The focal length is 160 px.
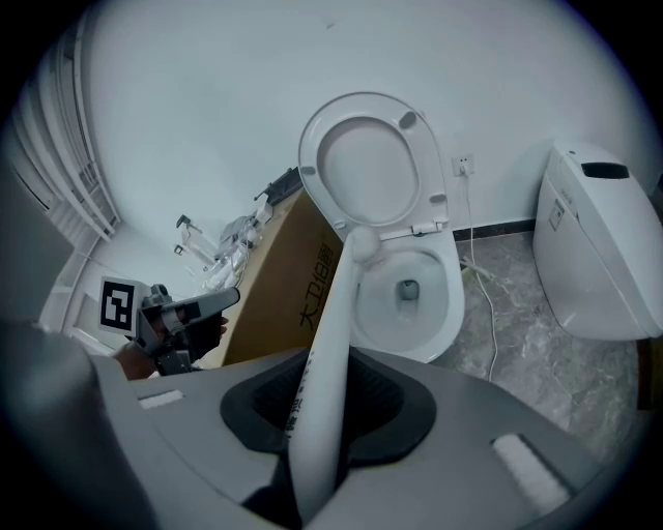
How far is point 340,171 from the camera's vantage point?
15.09 inches

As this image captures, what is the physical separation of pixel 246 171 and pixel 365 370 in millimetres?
927

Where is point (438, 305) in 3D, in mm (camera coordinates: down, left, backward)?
(114, -325, -415)

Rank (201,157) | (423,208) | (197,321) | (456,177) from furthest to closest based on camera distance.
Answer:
1. (201,157)
2. (456,177)
3. (423,208)
4. (197,321)

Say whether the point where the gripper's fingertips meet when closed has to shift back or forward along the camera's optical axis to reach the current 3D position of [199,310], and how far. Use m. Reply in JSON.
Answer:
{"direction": "forward", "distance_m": 0.052}

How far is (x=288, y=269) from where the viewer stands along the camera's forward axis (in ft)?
1.61

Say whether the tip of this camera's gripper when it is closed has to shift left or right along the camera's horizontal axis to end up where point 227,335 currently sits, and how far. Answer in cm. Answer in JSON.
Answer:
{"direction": "left", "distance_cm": 24.8}

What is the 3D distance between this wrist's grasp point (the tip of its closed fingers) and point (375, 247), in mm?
314

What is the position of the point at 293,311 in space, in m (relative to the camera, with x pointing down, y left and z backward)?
(0.138, 0.120, -0.489)

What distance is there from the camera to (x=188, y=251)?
3.414ft

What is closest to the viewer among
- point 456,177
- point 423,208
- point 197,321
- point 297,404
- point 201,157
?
point 297,404

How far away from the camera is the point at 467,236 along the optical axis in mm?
682

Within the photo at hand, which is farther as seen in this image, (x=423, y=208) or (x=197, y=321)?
(x=423, y=208)

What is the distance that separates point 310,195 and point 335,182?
0.282ft

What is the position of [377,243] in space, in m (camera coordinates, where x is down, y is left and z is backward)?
(-0.061, -0.117, -0.382)

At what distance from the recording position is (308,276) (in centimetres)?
55.8

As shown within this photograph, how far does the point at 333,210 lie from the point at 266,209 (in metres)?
0.34

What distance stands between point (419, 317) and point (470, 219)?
0.56 metres

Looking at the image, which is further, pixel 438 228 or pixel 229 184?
pixel 229 184

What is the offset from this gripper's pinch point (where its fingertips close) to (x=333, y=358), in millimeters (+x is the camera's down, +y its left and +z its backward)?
(-1, -8, 23)

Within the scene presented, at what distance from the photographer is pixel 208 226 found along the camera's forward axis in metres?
1.12

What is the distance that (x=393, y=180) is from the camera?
14.17 inches

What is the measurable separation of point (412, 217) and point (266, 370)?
0.49m

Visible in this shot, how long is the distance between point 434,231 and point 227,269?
2.466 ft

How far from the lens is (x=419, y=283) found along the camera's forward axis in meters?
0.56

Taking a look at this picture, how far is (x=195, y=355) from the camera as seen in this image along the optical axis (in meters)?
0.17

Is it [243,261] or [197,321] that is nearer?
[197,321]
